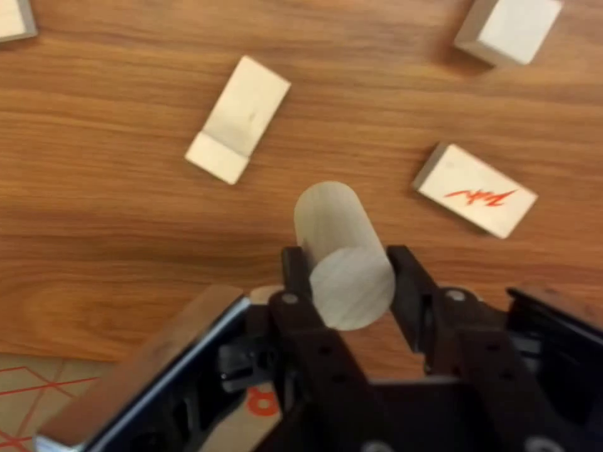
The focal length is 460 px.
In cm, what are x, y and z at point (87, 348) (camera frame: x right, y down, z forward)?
(-14.6, 8.4, 30.6)

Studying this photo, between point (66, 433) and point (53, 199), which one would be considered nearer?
point (66, 433)

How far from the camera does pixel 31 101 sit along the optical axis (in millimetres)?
253

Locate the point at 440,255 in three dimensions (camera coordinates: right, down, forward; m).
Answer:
(0.089, 0.019, 0.302)

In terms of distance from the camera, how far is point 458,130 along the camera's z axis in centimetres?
28.1

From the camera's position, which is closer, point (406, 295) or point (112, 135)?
point (406, 295)

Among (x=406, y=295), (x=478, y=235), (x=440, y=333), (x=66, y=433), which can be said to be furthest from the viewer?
(x=478, y=235)

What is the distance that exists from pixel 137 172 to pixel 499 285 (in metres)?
0.24

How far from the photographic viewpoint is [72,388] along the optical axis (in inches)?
10.85

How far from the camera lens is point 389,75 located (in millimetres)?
268

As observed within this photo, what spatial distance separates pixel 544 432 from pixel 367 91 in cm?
22.2

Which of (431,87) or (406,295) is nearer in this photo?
(406,295)

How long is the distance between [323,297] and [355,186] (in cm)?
13.8

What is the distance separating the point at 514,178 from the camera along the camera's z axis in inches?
11.60

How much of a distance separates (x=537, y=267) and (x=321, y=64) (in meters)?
0.19

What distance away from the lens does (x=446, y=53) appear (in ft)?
0.88

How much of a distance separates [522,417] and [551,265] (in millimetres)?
266

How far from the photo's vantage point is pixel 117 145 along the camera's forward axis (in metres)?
0.26

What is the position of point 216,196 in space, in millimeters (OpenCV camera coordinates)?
(-52, -18, 279)

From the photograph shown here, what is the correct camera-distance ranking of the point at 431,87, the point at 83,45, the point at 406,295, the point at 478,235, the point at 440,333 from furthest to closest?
1. the point at 478,235
2. the point at 431,87
3. the point at 83,45
4. the point at 406,295
5. the point at 440,333

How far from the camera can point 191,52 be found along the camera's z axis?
0.831ft

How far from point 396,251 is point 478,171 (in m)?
0.14

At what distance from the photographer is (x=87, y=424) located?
0.263ft
